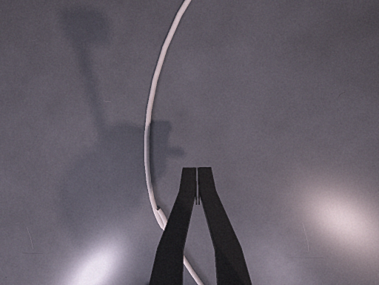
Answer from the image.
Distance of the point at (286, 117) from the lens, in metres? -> 0.187 metres.
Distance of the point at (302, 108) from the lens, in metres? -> 0.184 metres.
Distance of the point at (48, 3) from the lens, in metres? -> 0.227 metres.
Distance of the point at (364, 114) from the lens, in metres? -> 0.174 metres.
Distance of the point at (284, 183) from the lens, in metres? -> 0.192 metres.
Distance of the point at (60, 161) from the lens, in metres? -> 0.242 metres.
